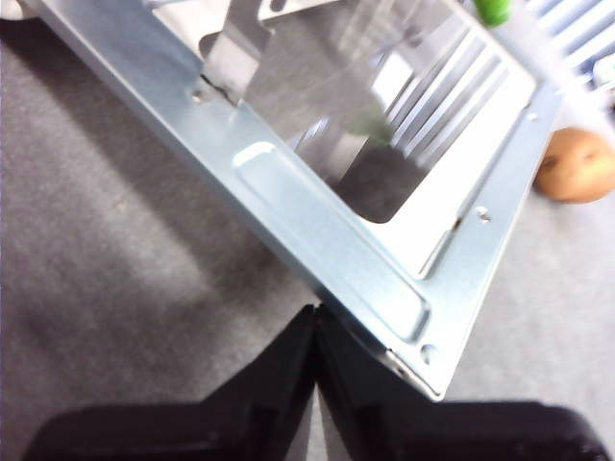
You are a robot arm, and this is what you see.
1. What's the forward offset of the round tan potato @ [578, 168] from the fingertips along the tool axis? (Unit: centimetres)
23.9 centimetres
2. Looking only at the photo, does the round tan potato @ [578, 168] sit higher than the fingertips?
yes
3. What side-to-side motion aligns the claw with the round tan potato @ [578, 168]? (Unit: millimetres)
right by 208 millimetres
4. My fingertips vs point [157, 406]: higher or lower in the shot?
higher
